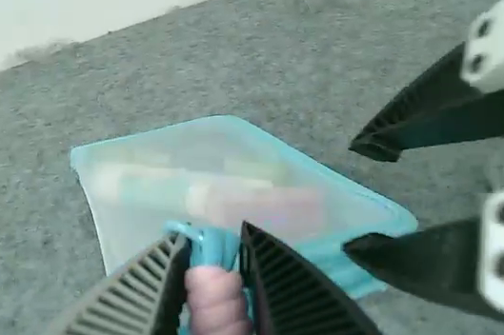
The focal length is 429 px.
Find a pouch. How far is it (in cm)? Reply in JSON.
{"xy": [222, 172], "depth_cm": 29.1}
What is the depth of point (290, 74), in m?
0.38
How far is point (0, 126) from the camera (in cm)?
36.5
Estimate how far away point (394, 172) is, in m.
0.30
